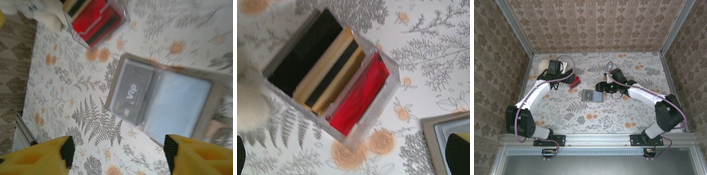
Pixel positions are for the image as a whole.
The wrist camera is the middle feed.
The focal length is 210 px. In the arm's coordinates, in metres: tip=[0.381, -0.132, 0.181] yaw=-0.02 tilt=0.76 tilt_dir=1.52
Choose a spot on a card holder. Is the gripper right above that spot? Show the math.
Card holder: pixel (349, 77)
Going straight down, the gripper lands at: (340, 138)
Gap right in the picture ~ 0.010 m
Gap up in the picture ~ 0.065 m
Picture right, in the arm's axes = (cos(yaw), sin(yaw)) = (cos(-0.02), sin(-0.02)) = (1.000, -0.020)
Picture up, in the arm's axes = (-sin(yaw), cos(yaw)) = (0.020, 1.000)
Move = gap right * picture right + gap up * picture up = 0.010 * (1.000, -0.020) + 0.065 * (0.020, 1.000) = (0.011, 0.065) m
Target = tip + move = (0.381, -0.132) + (0.011, 0.065) = (0.392, -0.067) m
Length of the move = sqrt(0.011**2 + 0.065**2) = 0.066 m
Lined up (within 0.02 m)? 0.066 >= 0.02, so no
